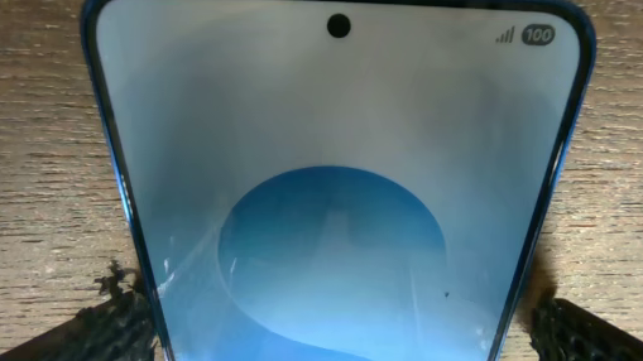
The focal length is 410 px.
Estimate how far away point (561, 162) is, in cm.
7.2
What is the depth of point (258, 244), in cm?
7.7
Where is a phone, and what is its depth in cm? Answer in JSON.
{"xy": [341, 119], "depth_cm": 6.5}
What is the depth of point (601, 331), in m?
0.080
